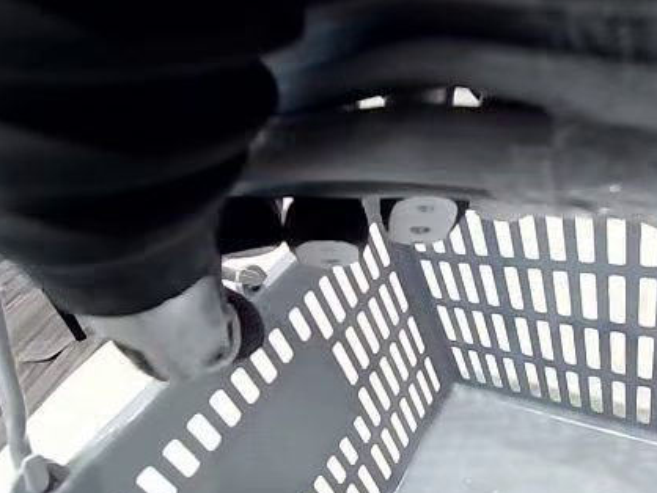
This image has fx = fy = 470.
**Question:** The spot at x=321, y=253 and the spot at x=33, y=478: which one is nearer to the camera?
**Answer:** The spot at x=321, y=253

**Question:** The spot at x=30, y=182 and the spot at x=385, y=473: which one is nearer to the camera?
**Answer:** The spot at x=30, y=182

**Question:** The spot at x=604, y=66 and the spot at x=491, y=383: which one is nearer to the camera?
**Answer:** The spot at x=604, y=66

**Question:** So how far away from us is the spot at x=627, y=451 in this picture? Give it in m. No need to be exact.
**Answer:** 0.27 metres

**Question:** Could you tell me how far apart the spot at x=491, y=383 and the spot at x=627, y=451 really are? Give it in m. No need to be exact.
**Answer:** 0.09 metres

